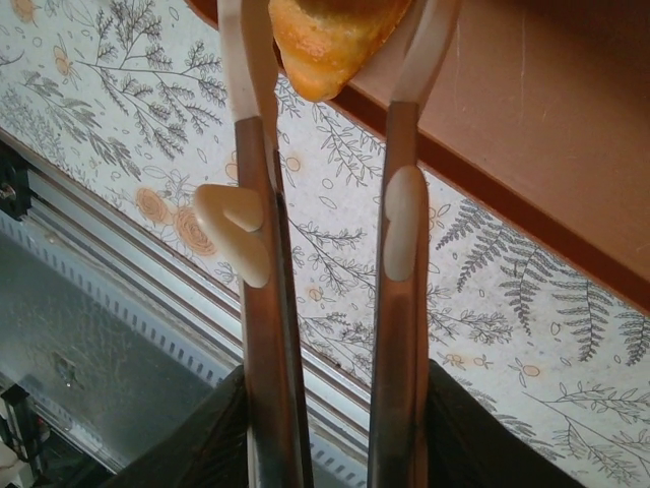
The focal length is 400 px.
(1) Give the 3D distance separating the point at <53, 82> and the tray at <548, 122>. Answer in mm. Digits only.
Solution: 301
(2) please estimate depth for the point at <183, 55>
Answer in mm. Digits only.
Solution: 212
(3) Which sits closer to the camera, the point at <530, 270> or the tray at <548, 122>, in this frame?
Solution: tray at <548, 122>
(4) The point at <261, 86> — depth? Answer in mm. Digits only.
Solution: 94
(5) So how far away from us is the point at <472, 251> in this picture? Answer in mm. Digits only.
Solution: 199
(6) Is the point at <474, 282> farther from the camera than the point at <53, 82>, or is it the other way around?
Solution: point at <53, 82>
(7) Camera distance of the point at <149, 412>? Answer in mm. Digits only.
Solution: 459
